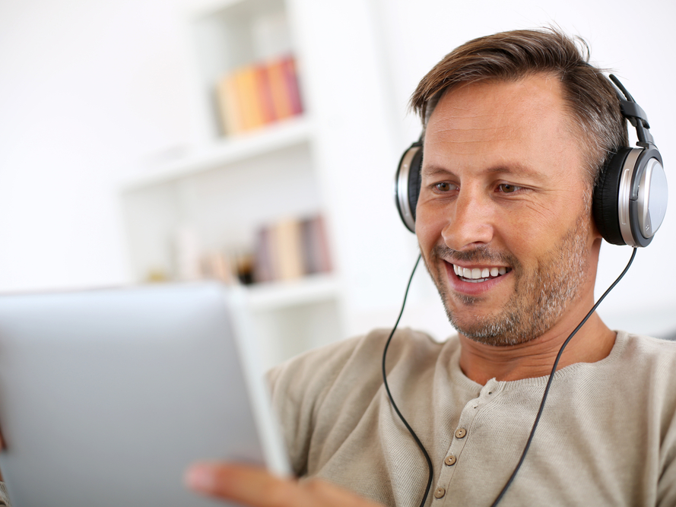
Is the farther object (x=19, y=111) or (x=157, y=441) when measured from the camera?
(x=19, y=111)

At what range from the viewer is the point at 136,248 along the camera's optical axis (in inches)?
101

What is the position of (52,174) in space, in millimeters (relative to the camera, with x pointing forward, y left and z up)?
(3127, 1531, 424)

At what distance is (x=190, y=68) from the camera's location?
2258 millimetres

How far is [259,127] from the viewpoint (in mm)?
2278

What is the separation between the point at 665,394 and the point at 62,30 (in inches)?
129

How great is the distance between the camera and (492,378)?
2.94ft

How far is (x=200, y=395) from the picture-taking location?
508 millimetres

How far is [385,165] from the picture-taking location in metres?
2.01

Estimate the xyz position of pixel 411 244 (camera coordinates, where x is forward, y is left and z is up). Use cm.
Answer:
(202, -26, 3)

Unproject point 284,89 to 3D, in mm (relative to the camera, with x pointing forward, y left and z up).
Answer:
(2208, 205, 625)

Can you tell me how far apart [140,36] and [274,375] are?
2.35 m

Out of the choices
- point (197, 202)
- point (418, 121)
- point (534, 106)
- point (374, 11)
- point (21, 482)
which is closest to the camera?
point (21, 482)

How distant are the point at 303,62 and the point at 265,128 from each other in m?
0.31

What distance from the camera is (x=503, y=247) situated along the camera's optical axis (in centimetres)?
90

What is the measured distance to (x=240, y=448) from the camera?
0.50 meters

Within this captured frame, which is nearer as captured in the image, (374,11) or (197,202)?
(374,11)

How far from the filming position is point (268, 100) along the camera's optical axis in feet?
7.36

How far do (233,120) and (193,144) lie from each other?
1.38ft

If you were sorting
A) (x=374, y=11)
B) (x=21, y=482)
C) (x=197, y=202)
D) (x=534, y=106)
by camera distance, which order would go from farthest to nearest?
(x=197, y=202) > (x=374, y=11) > (x=534, y=106) > (x=21, y=482)

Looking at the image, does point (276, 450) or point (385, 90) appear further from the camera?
point (385, 90)

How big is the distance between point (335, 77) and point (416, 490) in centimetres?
157

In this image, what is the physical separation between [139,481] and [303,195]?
6.38 ft
